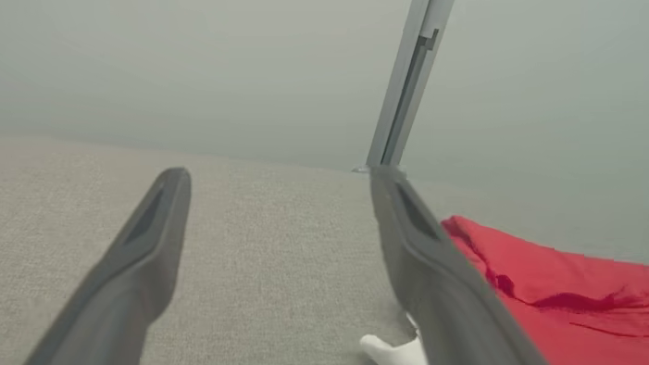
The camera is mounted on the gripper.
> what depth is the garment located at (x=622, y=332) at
The distance from the camera to the garment located at (x=622, y=332) comes out to 33.1 cm.
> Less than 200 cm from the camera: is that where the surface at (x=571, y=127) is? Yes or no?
Yes
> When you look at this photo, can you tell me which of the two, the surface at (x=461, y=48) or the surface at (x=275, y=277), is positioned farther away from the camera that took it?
Comparing the surface at (x=461, y=48) with the surface at (x=275, y=277), the object at greater depth is the surface at (x=461, y=48).
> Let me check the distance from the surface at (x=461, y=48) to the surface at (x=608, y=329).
The direct distance between the surface at (x=461, y=48) and the surface at (x=608, y=329) works out to 54.8 cm.
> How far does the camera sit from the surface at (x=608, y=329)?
Looking through the camera, the surface at (x=608, y=329) is about 33.3 cm away.
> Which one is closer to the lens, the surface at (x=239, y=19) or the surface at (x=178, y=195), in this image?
For the surface at (x=239, y=19) versus the surface at (x=178, y=195), closer to the camera is the surface at (x=178, y=195).
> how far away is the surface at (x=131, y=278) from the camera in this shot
The distance from the camera to the surface at (x=131, y=278) is 7.6 cm.
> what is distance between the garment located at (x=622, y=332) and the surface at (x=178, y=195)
Going straight from the garment located at (x=622, y=332) to the surface at (x=178, y=195) covers 34.1 cm.
